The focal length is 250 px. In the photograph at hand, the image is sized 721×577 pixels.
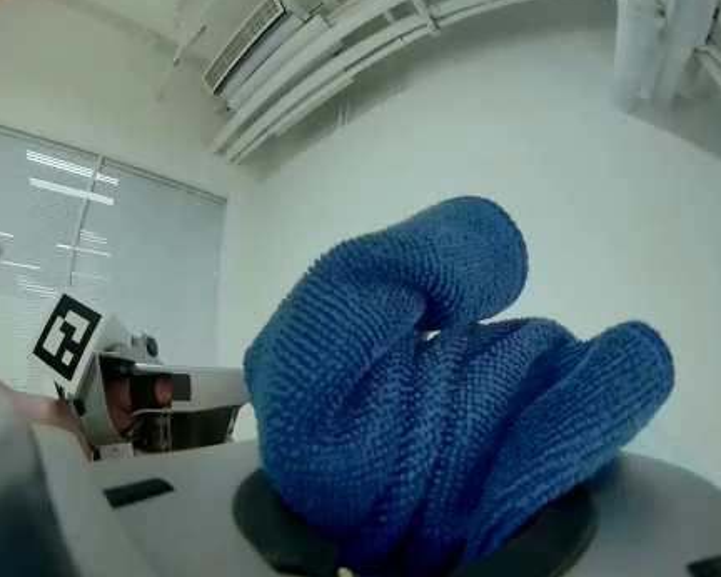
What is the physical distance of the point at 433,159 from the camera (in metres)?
1.159

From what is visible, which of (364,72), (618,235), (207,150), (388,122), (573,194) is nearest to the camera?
(618,235)

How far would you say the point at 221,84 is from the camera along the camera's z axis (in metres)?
1.473

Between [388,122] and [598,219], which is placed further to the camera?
[388,122]

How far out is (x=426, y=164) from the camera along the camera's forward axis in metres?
1.183

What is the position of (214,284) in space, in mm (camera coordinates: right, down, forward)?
(-1176, -30, 1974)

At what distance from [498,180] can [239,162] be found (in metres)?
2.250

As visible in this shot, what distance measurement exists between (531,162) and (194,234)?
229.4cm

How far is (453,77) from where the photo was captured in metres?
1.126

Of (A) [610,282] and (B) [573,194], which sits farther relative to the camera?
(B) [573,194]

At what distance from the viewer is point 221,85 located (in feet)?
4.904

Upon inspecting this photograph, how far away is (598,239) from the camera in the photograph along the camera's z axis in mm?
658

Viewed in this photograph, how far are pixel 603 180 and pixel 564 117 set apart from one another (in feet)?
1.172

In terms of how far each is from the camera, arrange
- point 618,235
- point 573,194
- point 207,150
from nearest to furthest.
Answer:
point 618,235 < point 573,194 < point 207,150

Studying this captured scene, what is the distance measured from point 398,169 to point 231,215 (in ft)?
5.161

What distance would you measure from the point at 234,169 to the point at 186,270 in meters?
1.014

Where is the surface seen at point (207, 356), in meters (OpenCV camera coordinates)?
(-1.183, 0.508, 1.845)

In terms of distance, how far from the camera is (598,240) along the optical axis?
25.90 inches

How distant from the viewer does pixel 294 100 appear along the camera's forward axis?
153.8 centimetres

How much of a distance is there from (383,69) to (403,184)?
108.9 cm

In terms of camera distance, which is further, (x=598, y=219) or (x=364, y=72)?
(x=364, y=72)

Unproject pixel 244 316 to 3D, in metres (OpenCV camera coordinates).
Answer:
(-0.959, 0.224, 2.066)

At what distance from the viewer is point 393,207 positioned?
1289 millimetres
